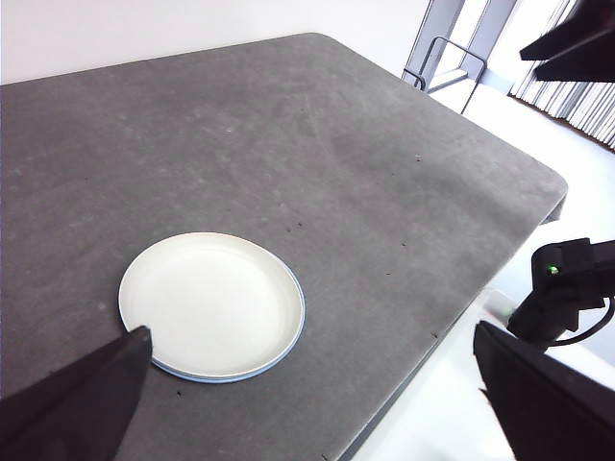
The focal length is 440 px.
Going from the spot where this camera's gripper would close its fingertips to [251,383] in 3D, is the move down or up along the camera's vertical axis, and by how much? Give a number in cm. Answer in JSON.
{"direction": "down", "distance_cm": 13.3}

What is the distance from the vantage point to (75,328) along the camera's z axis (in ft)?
1.52

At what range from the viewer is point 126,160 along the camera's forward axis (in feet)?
2.20

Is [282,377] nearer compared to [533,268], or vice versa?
[282,377]

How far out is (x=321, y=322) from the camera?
54.3 centimetres

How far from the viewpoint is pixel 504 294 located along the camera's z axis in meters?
0.65

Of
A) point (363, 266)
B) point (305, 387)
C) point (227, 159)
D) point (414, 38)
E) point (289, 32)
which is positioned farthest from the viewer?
point (414, 38)

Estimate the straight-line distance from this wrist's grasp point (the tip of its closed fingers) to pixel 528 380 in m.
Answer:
0.05

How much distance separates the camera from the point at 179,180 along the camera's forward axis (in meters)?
0.67

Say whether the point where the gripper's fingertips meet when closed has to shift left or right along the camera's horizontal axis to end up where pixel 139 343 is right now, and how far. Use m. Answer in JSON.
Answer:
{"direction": "left", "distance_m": 0.047}

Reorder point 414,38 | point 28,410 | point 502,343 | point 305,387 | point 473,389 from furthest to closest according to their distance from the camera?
point 414,38 > point 473,389 > point 305,387 > point 502,343 > point 28,410

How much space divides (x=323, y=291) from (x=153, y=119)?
44.0 centimetres

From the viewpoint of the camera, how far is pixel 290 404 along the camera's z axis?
460mm

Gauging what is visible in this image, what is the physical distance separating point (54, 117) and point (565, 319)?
0.80 m

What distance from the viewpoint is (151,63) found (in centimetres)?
89.3

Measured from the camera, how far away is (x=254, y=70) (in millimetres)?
980

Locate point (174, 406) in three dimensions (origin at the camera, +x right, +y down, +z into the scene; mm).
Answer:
(-138, 173, 432)

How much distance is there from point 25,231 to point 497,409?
58.5 cm

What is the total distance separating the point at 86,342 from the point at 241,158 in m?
0.39

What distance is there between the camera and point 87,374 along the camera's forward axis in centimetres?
9.4

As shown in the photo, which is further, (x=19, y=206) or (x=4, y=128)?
(x=4, y=128)

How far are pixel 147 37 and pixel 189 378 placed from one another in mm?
718

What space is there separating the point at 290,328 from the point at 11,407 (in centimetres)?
44.2

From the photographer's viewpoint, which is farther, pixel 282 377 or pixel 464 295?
pixel 464 295

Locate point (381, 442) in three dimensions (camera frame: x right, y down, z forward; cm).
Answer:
(6.9, 22.1, 45.9)

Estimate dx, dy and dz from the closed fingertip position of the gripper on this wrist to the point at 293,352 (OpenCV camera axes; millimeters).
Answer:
(-26, 111, 380)

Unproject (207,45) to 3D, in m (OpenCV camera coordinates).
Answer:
(-0.245, -0.423, 0.998)
